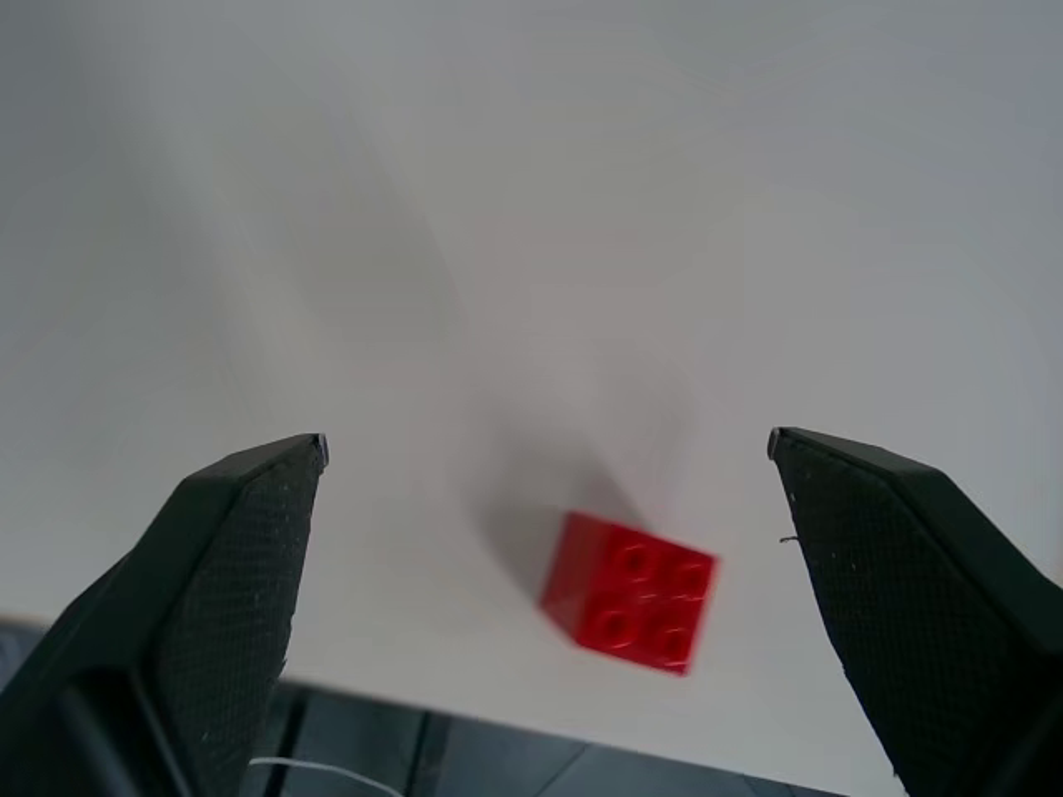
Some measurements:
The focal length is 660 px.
I'm curious how wide the red cube is. Use centimeters.
3.8 cm
